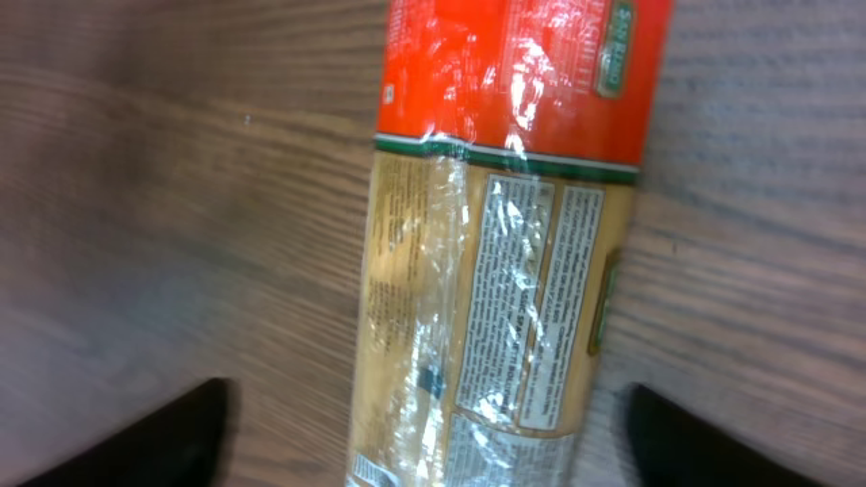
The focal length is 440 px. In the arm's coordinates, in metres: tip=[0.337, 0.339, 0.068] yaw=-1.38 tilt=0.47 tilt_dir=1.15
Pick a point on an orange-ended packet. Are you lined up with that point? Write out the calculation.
Orange-ended packet: pixel (494, 271)
Where the gripper would land: (481, 337)
Gap right in the image ≈ 0.003 m
Gap up in the image ≈ 0.021 m
Image right, in the arm's axes = (cos(yaw), sin(yaw)) = (cos(-1.38), sin(-1.38)) = (0.190, -0.982)
Image up, in the arm's axes = (-sin(yaw), cos(yaw)) = (0.982, 0.190)
Move = gap right × image right + gap up × image up = 0.003 × (0.190, -0.982) + 0.021 × (0.982, 0.190) = (0.021, 0.001) m
Goal = tip + move = (0.337, 0.339) + (0.021, 0.001) = (0.358, 0.340) m
Length of the move = √(0.021² + 0.001²) = 0.021 m
Lined up (within 0.02 m)? 0.021 ≥ 0.02, so no
